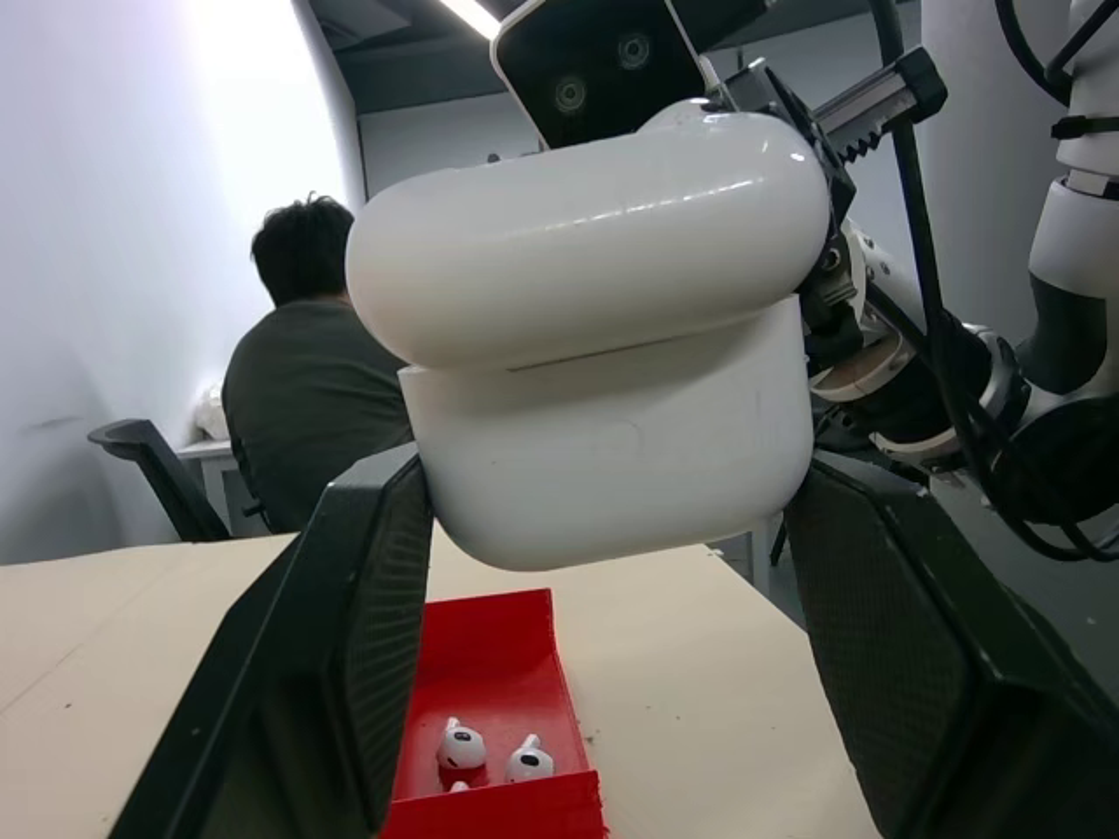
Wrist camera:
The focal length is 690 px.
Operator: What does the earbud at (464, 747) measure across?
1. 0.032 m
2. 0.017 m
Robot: 2
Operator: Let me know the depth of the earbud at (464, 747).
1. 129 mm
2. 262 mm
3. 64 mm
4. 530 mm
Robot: 2
